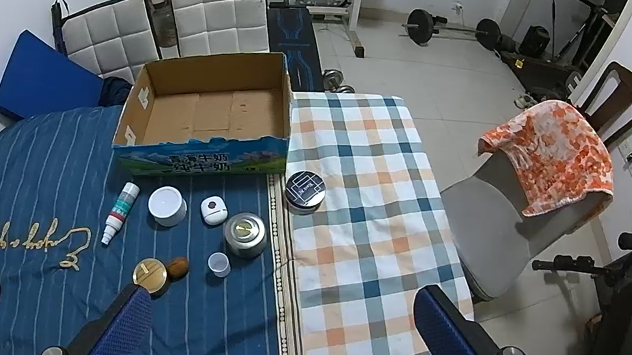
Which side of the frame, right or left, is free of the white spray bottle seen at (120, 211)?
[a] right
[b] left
a
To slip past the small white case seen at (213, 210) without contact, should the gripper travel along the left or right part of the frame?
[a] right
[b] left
a
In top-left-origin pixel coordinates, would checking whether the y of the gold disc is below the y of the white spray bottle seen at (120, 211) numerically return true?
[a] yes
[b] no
b
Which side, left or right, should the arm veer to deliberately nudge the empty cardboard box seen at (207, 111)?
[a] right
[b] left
b
